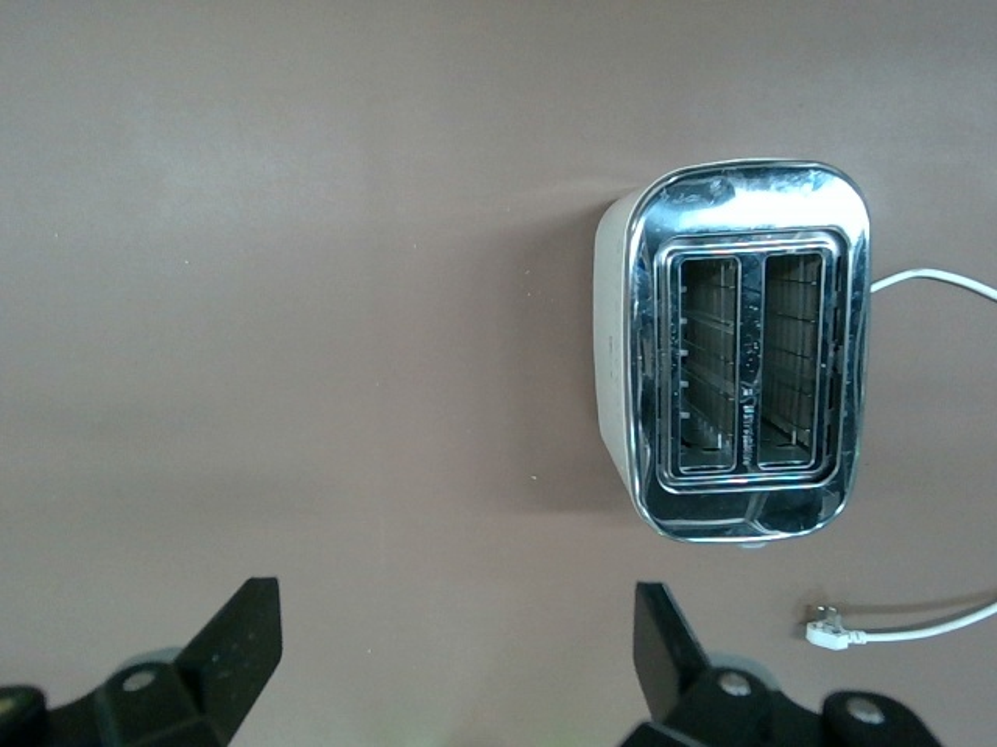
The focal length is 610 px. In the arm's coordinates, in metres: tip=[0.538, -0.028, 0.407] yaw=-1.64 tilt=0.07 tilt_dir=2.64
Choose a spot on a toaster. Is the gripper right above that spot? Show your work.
Toaster: pixel (746, 364)
Spot straight below the gripper: (498, 364)
Error right in the image ~ 0.161 m
Error up in the image ~ 0.027 m
Image right, in the arm's axes = (cos(yaw), sin(yaw)) = (cos(-1.64), sin(-1.64)) = (-0.069, -0.998)
Image up, in the arm's axes = (-sin(yaw), cos(yaw)) = (0.998, -0.069)
Move = error right * image right + error up * image up = 0.161 * (-0.069, -0.998) + 0.027 * (0.998, -0.069) = (0.016, -0.163) m
Goal = tip + move = (0.538, -0.028) + (0.016, -0.163) = (0.554, -0.191) m
Distance to move = sqrt(0.016**2 + (-0.163)**2) = 0.164 m
Lined up (within 0.02 m)? 0.164 >= 0.02, so no
